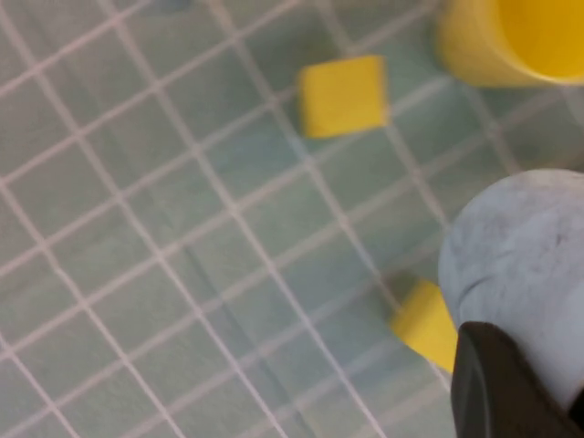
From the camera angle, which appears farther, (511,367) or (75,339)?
(75,339)

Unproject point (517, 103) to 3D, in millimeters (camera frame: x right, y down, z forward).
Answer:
(125, -68, 314)

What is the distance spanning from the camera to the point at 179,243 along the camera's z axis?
1.021 ft

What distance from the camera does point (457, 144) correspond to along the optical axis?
0.315m

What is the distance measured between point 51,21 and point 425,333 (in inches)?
10.02

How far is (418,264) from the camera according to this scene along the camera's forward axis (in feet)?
1.058

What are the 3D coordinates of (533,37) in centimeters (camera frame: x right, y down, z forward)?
(12.5, -9.9, 29.4)

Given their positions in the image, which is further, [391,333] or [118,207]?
[391,333]

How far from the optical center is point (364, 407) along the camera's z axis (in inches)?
13.02

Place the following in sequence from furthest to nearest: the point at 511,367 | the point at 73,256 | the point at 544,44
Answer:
the point at 73,256 → the point at 544,44 → the point at 511,367

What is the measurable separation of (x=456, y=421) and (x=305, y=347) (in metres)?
0.209

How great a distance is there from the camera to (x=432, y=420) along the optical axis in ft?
1.099

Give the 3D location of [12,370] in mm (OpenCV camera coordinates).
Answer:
(-157, 81, 312)

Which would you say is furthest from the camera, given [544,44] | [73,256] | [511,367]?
[73,256]

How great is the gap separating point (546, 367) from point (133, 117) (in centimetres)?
25.7

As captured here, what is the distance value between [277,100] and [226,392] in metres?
0.169

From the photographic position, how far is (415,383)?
331 millimetres

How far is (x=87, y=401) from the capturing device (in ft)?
1.042

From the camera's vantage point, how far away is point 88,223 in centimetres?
30.6

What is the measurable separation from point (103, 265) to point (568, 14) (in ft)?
0.889

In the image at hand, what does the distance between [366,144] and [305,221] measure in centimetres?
5.5

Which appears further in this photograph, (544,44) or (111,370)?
(111,370)

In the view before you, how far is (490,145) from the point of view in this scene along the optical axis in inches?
12.45
